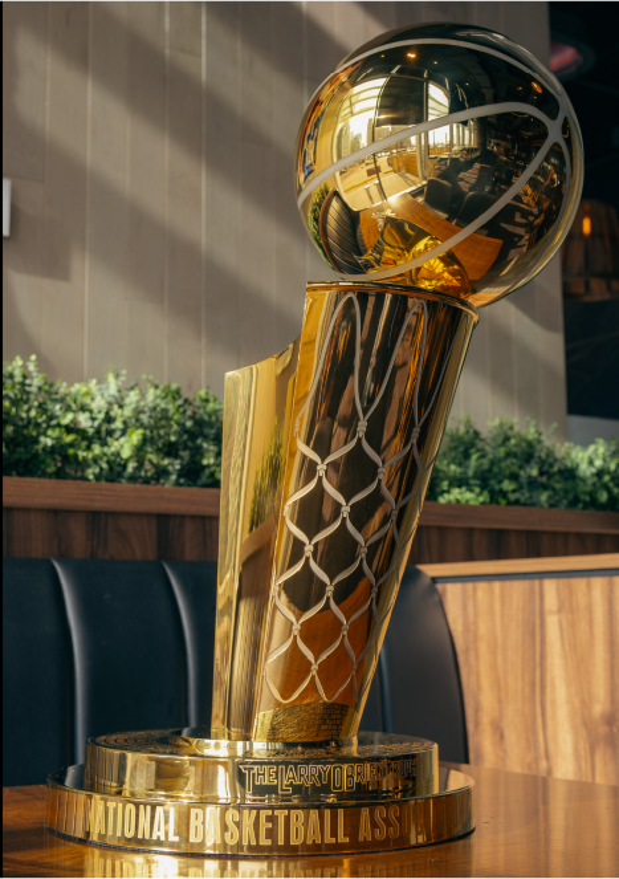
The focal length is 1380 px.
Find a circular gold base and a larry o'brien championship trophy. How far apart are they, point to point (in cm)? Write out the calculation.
Circular gold base: pixel (260, 796), depth ≈ 100.1 cm
Larry o'brien championship trophy: pixel (350, 462), depth ≈ 106.6 cm
Offset in the image plane ≈ 25.1 cm
Depth offset = 106.6 - 100.1 = 6.5 cm
Total distance = √(offset in the image plane² + depth offset²) = √(25.1² + 6.5²) = 25.9 cm
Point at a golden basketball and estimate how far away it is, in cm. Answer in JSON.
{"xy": [440, 162], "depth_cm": 107.4}
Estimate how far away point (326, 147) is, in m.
1.116
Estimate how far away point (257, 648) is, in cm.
108.9
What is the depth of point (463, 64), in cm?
110.1
